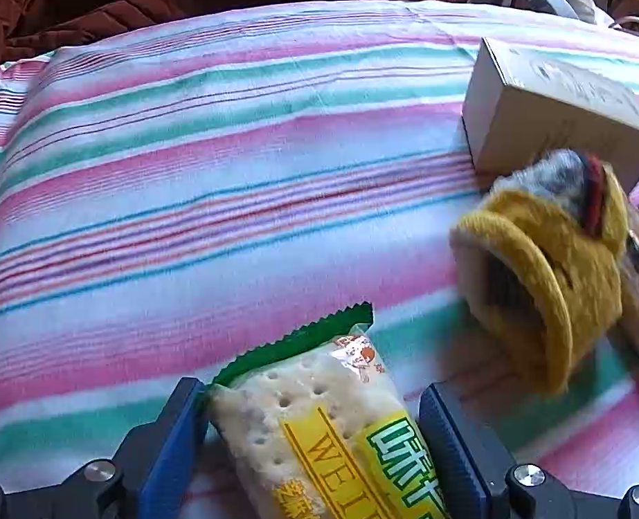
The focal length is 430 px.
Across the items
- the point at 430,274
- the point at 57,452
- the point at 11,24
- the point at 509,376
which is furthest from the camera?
the point at 11,24

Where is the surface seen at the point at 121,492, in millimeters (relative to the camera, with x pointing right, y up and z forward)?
(-37, -44, 65)

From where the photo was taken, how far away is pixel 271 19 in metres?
0.284

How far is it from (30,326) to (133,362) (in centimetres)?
4.7

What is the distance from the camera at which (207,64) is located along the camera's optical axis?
0.237m

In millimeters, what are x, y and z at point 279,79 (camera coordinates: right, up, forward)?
(-23, 104, 229)

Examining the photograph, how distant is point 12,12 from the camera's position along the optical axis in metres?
0.317

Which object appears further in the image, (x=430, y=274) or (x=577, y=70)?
(x=577, y=70)

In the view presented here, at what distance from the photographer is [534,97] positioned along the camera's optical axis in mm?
157

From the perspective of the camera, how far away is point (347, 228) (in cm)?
16.3

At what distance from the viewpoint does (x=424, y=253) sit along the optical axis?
0.159 metres

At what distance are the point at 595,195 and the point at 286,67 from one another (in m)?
0.189

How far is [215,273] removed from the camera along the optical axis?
0.481 feet

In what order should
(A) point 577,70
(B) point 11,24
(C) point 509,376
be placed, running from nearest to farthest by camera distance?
(C) point 509,376 < (A) point 577,70 < (B) point 11,24

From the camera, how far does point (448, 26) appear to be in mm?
301

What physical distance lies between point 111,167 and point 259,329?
0.110 m

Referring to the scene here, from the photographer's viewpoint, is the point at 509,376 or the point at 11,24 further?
the point at 11,24

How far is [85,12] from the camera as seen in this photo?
345mm

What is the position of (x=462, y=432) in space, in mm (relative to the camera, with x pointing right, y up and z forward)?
(32, -38, 86)

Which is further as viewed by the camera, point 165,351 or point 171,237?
point 171,237

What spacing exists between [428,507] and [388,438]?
0.75 inches

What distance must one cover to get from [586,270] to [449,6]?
13.11 inches

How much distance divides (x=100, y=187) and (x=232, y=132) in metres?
0.067
